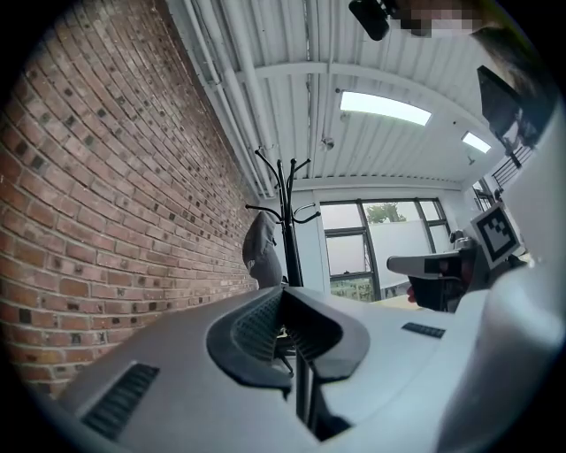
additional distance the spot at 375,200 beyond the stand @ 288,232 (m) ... 2.13
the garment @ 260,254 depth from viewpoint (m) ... 0.37
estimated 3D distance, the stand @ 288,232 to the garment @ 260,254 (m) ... 0.20
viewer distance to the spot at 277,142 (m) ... 1.79
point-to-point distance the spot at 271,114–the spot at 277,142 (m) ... 0.45
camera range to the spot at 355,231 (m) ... 2.47
